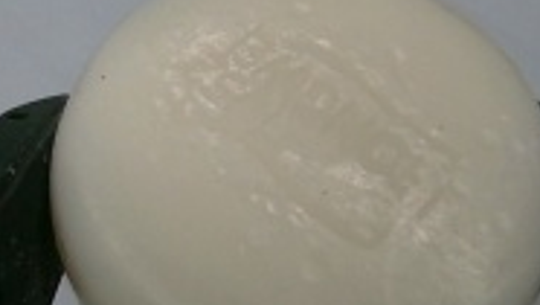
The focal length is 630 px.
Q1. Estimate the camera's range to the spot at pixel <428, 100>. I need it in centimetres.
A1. 7.7 cm

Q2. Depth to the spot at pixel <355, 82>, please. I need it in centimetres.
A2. 7.7 cm

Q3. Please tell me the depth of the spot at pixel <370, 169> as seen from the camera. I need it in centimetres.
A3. 7.3 cm

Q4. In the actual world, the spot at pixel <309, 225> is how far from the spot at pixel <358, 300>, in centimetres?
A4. 0.9 cm

